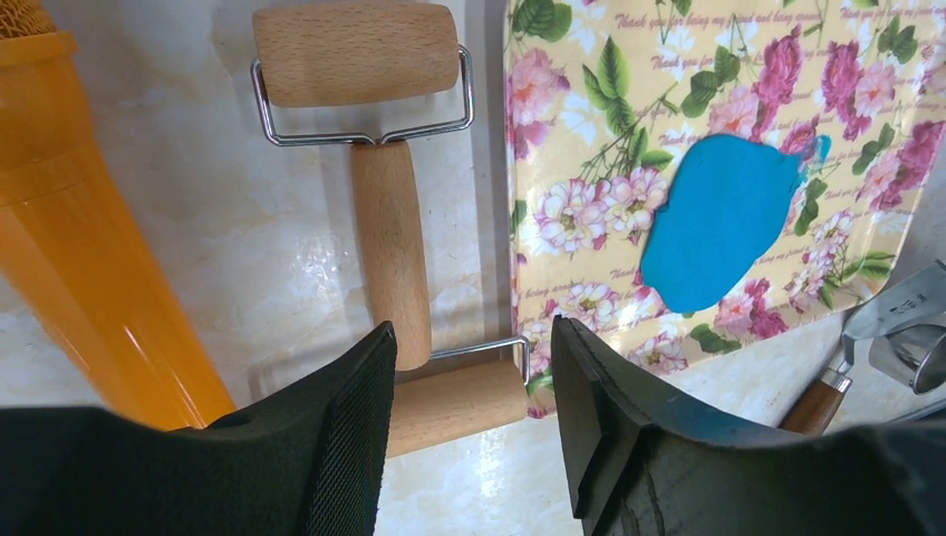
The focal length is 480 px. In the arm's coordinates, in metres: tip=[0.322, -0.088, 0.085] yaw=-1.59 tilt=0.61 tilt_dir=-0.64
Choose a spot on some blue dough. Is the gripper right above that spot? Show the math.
Blue dough: pixel (721, 218)
Where the gripper would land: (431, 271)
Gap right in the image ≈ 0.169 m
Gap up in the image ≈ 0.001 m
Image right, in the arm's axes = (cos(yaw), sin(yaw)) = (cos(-1.59), sin(-1.59)) = (-0.019, -1.000)
Image up, in the arm's axes = (-sin(yaw), cos(yaw)) = (1.000, -0.019)
Move = gap right × image right + gap up × image up = 0.169 × (-0.019, -1.000) + 0.001 × (1.000, -0.019) = (-0.002, -0.169) m
Target = tip + move = (0.322, -0.088) + (-0.002, -0.169) = (0.320, -0.257) m
Length of the move = √((-0.002)² + (-0.169)²) = 0.169 m
Lined up (within 0.02 m)? 0.169 ≥ 0.02, so no
